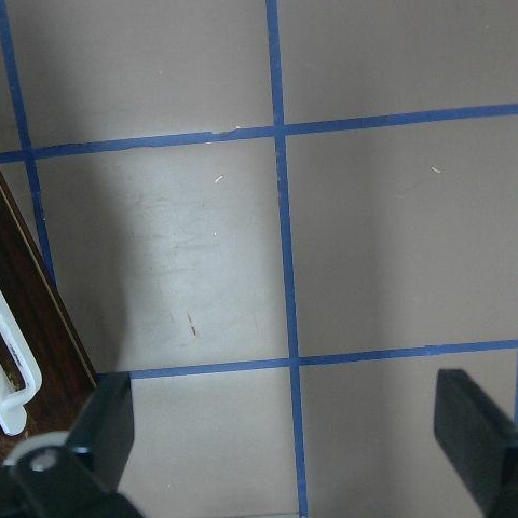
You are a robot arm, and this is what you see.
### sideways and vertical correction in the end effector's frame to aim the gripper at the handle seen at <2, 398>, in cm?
Left 18.7 centimetres and down 10.0 centimetres

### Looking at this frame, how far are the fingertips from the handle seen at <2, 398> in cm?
About 27.4 centimetres

